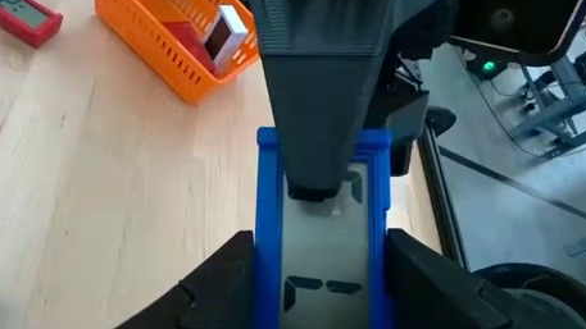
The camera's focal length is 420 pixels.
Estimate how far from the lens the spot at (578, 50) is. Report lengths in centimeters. 323.7 centimeters
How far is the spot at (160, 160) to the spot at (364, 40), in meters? 0.295 meters
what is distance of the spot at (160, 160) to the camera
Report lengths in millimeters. 350 millimeters
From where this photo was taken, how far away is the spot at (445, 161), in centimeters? 240.9 centimeters
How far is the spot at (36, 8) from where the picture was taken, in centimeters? 33.9 centimeters
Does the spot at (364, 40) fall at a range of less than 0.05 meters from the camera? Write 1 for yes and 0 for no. 0
